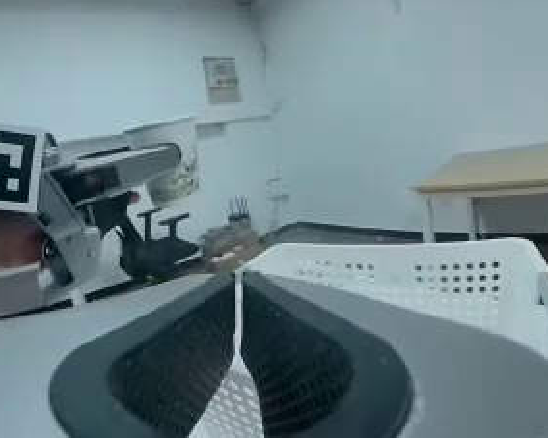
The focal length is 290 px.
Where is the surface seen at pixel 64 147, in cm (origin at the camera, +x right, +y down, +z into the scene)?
(-187.2, -54.6, 217.9)

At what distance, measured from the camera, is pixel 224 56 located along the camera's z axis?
300.3cm

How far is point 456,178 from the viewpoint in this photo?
1554 millimetres

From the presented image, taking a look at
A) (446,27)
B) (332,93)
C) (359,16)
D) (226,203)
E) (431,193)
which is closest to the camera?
(431,193)

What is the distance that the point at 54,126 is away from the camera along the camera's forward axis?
6.678 ft

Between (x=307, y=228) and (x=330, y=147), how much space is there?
1.079 metres

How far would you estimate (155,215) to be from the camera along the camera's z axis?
2814 mm

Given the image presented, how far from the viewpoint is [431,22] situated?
6.324ft

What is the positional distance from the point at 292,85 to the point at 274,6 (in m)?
1.028

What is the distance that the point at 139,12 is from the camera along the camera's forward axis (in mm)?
2286

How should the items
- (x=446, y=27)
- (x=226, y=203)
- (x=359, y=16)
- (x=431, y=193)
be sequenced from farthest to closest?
(x=226, y=203), (x=359, y=16), (x=446, y=27), (x=431, y=193)

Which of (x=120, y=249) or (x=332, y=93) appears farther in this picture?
(x=332, y=93)

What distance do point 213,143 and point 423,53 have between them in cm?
229.9

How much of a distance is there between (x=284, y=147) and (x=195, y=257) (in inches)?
67.16

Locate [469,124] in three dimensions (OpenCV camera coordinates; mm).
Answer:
(1597, -663, 2085)

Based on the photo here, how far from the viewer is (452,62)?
197.0cm

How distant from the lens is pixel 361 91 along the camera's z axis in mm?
2635

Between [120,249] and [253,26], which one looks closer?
[120,249]

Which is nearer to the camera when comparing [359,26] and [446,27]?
[446,27]

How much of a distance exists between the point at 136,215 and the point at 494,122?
3.211 meters

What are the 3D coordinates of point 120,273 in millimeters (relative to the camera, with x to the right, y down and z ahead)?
(-1445, 580, 2669)

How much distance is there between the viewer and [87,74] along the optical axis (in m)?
2.117

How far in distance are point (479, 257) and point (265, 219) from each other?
11.102ft
